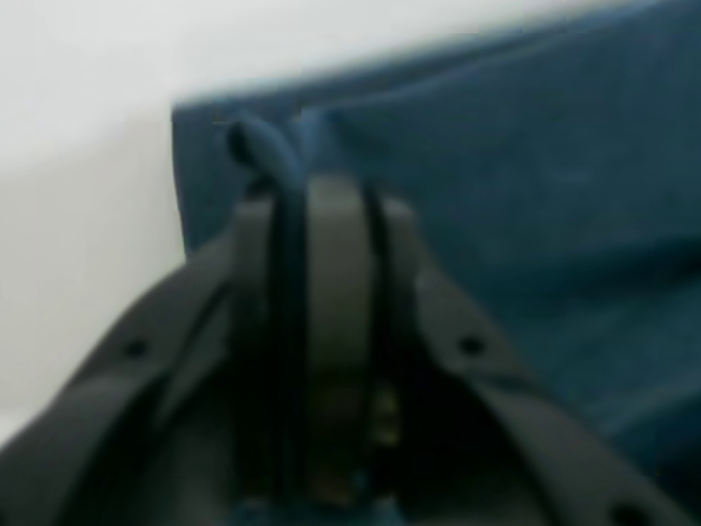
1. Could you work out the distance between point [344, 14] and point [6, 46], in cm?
~10.1 centimetres
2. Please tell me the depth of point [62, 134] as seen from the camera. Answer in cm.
~21.5 centimetres
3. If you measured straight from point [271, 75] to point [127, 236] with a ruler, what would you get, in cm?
~6.1 centimetres
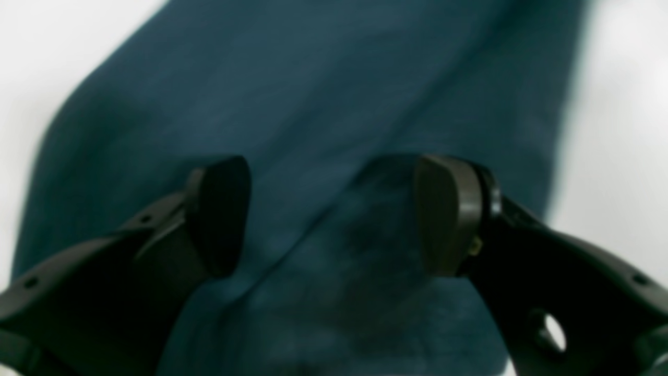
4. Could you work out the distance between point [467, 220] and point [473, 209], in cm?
~0.3 centimetres
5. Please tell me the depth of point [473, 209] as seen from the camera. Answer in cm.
~7.3 centimetres
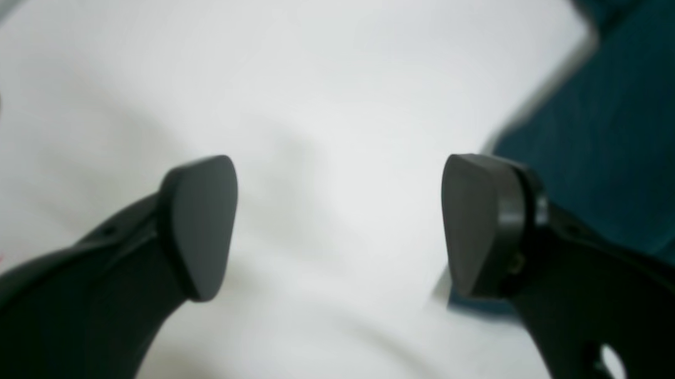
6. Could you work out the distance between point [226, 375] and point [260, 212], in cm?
~12.6 centimetres
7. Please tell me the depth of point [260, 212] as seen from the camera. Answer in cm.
~25.9 centimetres
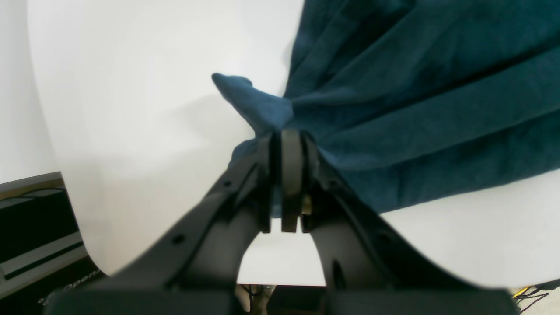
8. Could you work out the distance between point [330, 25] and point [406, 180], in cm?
~11.2 centimetres
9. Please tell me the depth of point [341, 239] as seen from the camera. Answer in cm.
~7.3 centimetres
